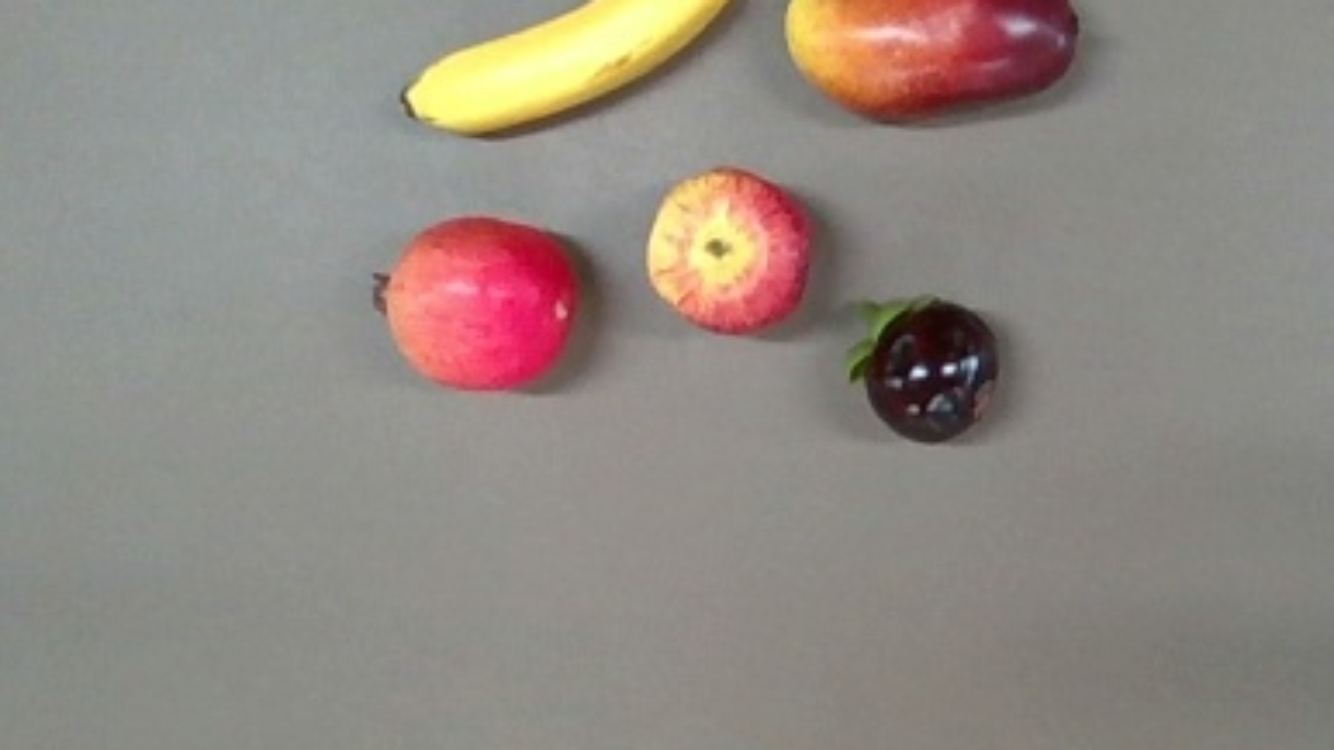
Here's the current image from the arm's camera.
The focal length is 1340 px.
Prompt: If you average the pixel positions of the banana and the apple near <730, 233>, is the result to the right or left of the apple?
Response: left

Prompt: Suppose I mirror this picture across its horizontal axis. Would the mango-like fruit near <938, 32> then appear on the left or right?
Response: right

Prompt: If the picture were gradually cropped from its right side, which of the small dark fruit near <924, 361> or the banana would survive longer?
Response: the banana

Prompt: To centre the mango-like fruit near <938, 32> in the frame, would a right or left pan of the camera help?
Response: right

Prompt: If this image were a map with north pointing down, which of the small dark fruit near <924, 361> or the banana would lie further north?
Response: the small dark fruit

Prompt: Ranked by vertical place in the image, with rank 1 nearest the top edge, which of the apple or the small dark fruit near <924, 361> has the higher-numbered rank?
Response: the small dark fruit

